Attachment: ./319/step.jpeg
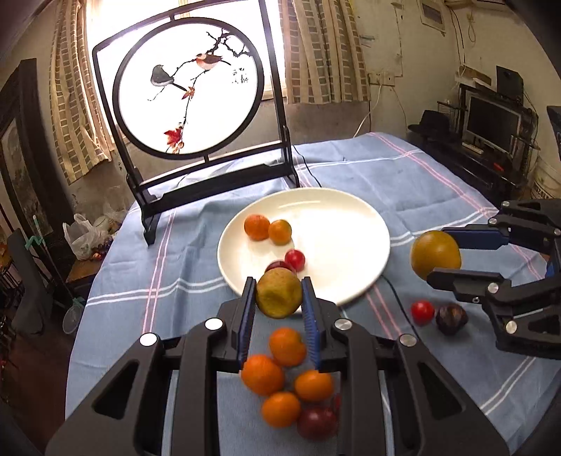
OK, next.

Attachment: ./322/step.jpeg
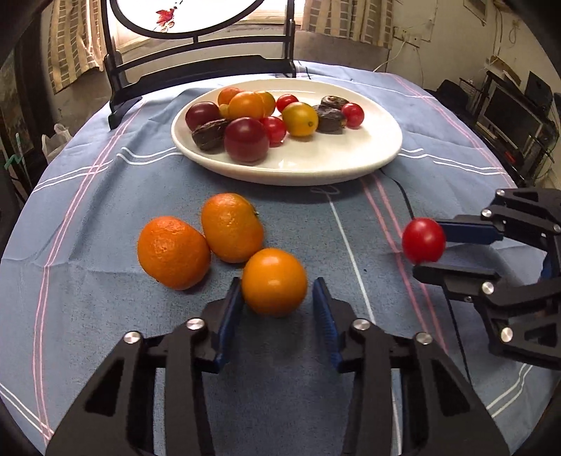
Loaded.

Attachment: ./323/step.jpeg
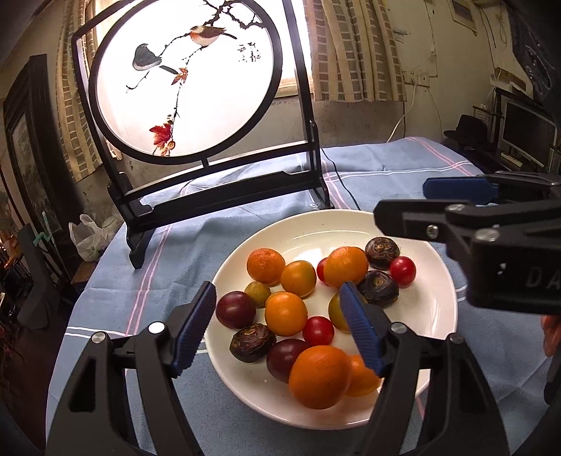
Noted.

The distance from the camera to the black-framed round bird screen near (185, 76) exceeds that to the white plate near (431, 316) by 0.067m.
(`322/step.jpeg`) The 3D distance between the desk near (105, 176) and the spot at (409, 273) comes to 0.296m.
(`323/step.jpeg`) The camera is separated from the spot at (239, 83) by 0.251m.
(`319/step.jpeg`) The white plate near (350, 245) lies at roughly 0.315m from the camera.
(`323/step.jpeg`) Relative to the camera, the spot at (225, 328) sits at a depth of 0.192m.
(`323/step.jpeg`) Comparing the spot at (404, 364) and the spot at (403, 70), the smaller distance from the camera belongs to the spot at (404, 364).
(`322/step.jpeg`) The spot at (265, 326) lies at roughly 0.114m from the camera.
